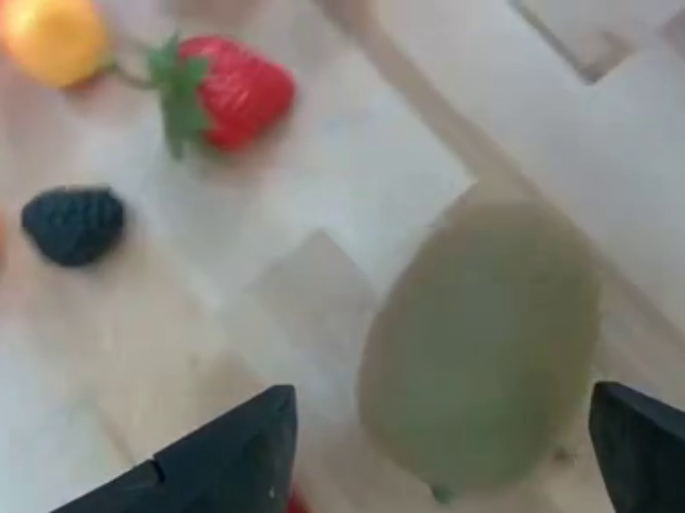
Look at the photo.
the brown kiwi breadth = 2.5 in
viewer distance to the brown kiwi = 6.1 in
